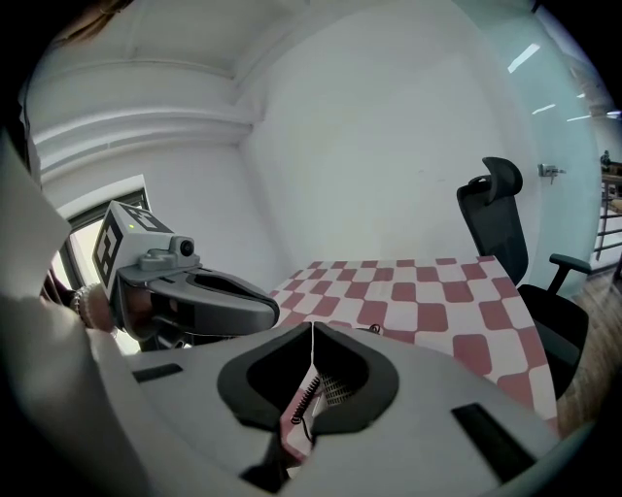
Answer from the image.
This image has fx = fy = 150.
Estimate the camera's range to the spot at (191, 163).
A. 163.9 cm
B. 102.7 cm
B

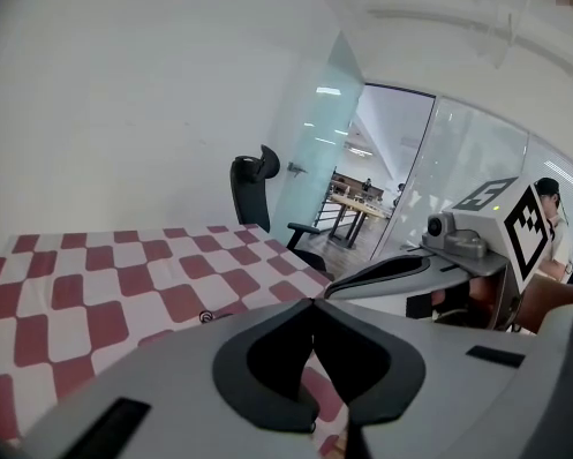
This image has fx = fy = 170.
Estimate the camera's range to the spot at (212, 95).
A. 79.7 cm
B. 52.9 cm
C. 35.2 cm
A

